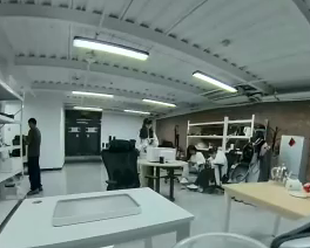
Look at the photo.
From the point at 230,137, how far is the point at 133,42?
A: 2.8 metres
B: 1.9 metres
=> A
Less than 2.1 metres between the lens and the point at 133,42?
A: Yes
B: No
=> B
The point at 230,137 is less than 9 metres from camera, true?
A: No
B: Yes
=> B
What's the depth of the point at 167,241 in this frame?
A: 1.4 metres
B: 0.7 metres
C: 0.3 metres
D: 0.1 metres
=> A
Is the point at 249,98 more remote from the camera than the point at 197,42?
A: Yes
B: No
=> A
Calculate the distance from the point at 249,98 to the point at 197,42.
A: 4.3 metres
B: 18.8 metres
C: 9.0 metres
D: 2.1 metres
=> D
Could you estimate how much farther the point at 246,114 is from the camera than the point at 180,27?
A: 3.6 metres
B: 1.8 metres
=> B
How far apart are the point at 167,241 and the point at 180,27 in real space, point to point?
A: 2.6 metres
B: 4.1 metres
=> A
